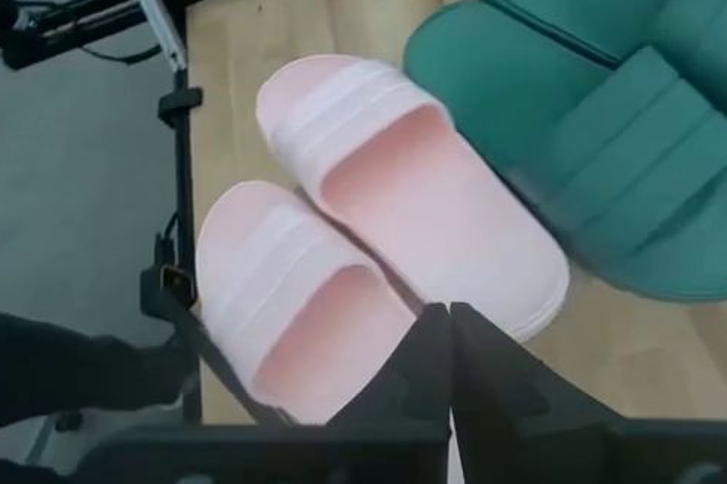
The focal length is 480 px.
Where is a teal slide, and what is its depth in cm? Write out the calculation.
Location: (606, 141)
Endpoints: (534, 211), (683, 79)
Span in pixels = √((683 − 534)² + (211 − 79)²) = 199 px
Actual span ≈ 10.0 cm
Depth = focal length × actual span / span in pixels = 480 × 10.0 / 199 = 24.1 cm
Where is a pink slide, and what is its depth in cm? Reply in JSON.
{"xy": [365, 138], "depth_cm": 27.8}
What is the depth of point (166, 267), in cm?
47.6
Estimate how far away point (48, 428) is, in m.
1.478
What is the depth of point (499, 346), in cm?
8.2
